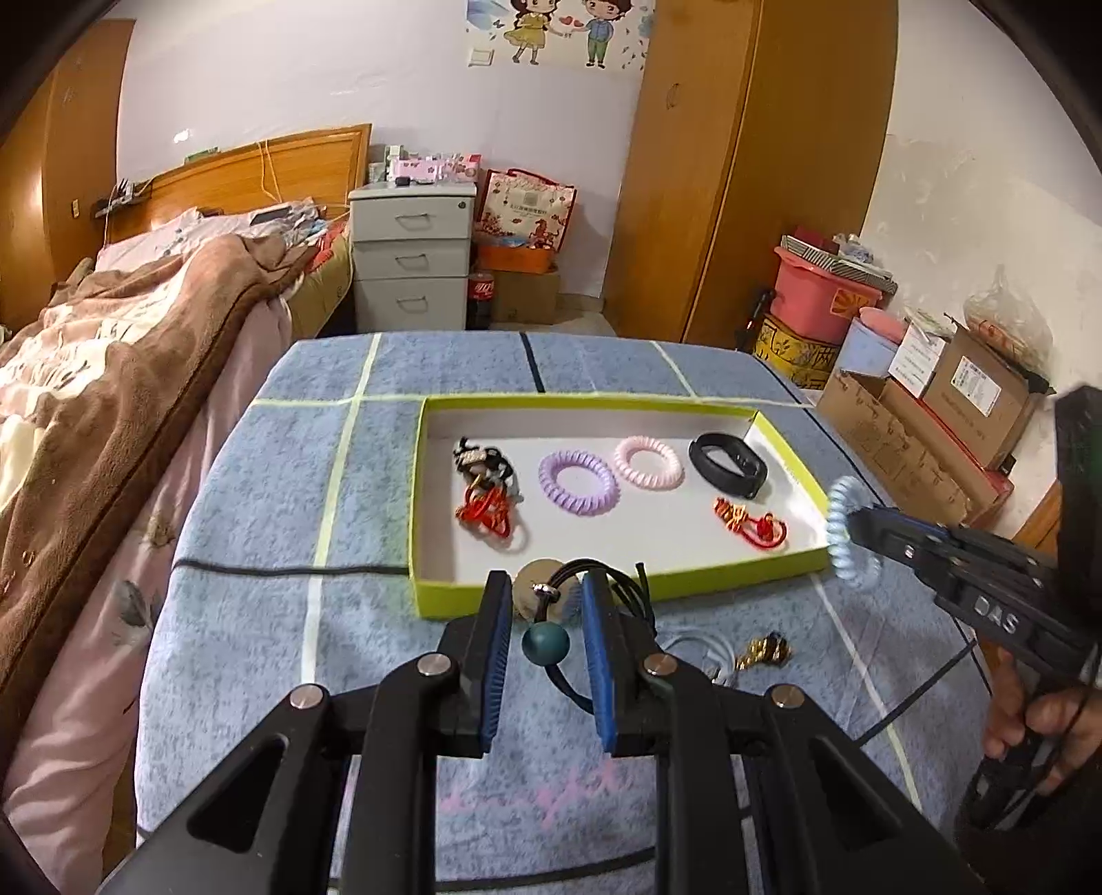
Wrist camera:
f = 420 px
Going by the image alone, is the pink bin @ (817, 303) on the right or the left of the shallow lime-green cardboard tray @ (434, 597)?
Right.

Is the shallow lime-green cardboard tray @ (434, 597) supposed to come closer to the camera or go farther from the camera to get to the teal bead?
Closer.

in the photo, does the teal bead have to go down or up to get to the pink bin @ (817, 303)?
Up.

The pink bin @ (817, 303) is the goal: which vertical direction on screen gets the shallow lime-green cardboard tray @ (434, 597) there?
Up.

Tell me whether the teal bead has to head closer to the camera or farther from the camera to reach the pink bin @ (817, 303).
Farther.

